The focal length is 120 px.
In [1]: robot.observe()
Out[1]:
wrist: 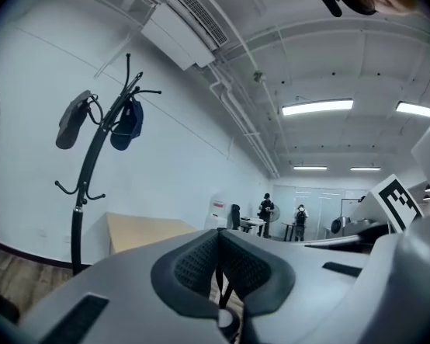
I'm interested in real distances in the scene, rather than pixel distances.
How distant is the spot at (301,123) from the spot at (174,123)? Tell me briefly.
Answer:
approx 11.6 ft
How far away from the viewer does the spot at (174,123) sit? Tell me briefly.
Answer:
Its depth is about 5.4 ft.
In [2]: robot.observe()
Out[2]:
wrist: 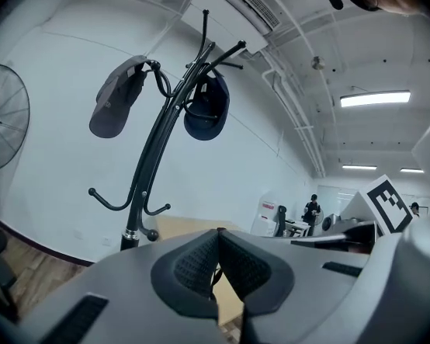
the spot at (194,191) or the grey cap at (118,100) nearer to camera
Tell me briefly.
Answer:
the grey cap at (118,100)
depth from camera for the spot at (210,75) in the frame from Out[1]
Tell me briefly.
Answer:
About 6.2 ft.
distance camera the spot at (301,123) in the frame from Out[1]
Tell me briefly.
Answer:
The depth is 9.6 ft.
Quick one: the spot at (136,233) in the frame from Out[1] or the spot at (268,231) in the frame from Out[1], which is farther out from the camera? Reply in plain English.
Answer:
The spot at (268,231) in the frame from Out[1], by depth.
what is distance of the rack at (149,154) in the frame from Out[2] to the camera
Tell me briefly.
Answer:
It's roughly 0.9 ft from the lens.
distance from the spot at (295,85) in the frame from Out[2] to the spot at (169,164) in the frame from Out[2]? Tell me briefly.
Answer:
The distance is about 8.1 ft.
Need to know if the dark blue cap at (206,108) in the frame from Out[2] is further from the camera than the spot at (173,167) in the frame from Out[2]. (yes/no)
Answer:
No.
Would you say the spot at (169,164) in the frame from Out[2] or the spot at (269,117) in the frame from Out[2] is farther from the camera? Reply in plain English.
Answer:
Looks like the spot at (269,117) in the frame from Out[2].
